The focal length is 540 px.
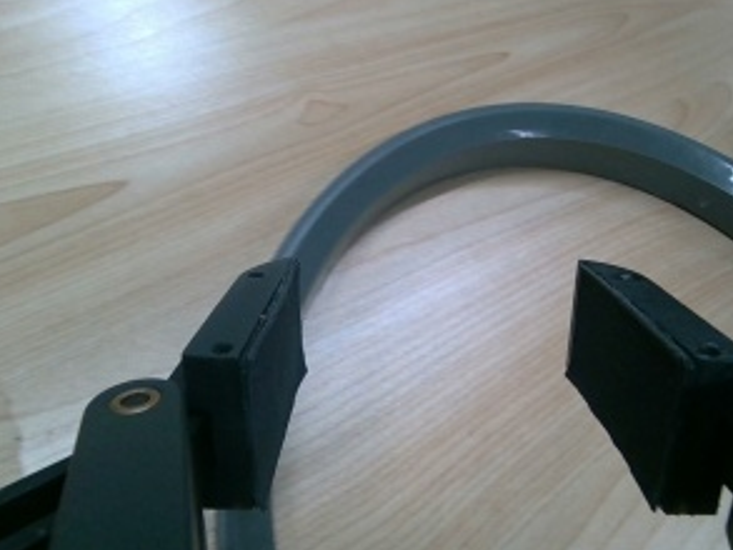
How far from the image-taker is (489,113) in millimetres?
202

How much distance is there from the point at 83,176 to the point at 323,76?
9.5 centimetres

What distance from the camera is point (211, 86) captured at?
0.20 m

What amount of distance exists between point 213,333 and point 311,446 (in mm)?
77

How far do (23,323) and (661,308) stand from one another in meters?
0.15

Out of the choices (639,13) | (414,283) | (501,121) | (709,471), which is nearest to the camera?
(709,471)

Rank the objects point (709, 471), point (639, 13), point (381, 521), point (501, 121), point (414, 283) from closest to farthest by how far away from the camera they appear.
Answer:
point (709, 471) < point (381, 521) < point (414, 283) < point (501, 121) < point (639, 13)

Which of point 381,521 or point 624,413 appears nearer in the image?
point 624,413

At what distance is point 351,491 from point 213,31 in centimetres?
17.5

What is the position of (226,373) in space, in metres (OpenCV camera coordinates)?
(-0.018, 0.013, 0.071)

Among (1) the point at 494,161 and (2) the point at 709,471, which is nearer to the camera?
(2) the point at 709,471

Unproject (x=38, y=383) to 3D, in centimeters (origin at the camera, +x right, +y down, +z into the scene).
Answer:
(-8.1, 2.7, 13.7)

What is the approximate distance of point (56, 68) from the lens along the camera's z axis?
0.607 ft

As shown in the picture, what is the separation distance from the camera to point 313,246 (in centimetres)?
16.5

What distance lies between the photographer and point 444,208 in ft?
0.63

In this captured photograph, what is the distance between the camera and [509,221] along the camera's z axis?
196mm

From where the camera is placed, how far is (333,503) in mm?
138

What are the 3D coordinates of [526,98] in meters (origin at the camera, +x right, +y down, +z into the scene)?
(0.070, -0.077, 0.233)

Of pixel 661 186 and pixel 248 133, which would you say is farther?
pixel 661 186

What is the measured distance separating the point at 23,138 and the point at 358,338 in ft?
0.39

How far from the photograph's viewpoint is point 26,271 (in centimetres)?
15.0

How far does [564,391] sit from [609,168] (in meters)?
0.10

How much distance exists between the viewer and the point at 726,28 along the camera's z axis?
30.9 centimetres
